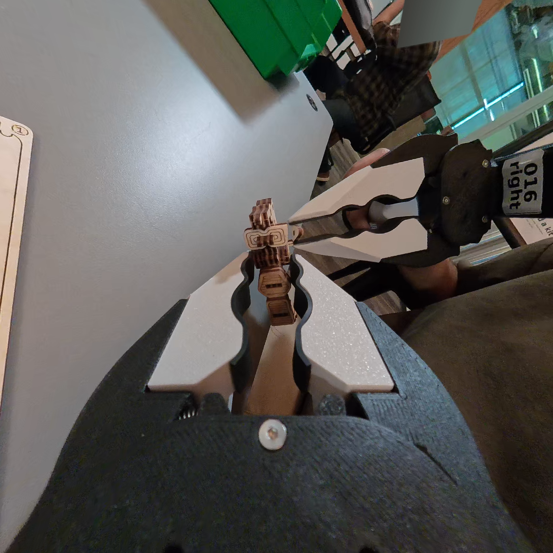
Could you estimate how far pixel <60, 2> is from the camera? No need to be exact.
Seen from the camera, pixel <60, 2> lies at a depth of 14 cm.
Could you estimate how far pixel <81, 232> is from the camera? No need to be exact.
Seen from the camera, pixel <81, 232> lies at a depth of 11 cm.
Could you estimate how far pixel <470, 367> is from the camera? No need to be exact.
Seen from the camera, pixel <470, 367> lies at a depth of 20 cm.
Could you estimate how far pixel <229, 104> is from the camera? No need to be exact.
Seen from the camera, pixel <229, 104> lies at a depth of 23 cm.
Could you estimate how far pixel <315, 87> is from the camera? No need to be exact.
Seen from the camera, pixel <315, 87> lies at a depth of 185 cm.
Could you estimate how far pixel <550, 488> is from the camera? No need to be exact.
Seen from the camera, pixel <550, 488> lies at a depth of 14 cm.
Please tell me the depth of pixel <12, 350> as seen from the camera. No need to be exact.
Looking through the camera, pixel <12, 350> is about 8 cm away.
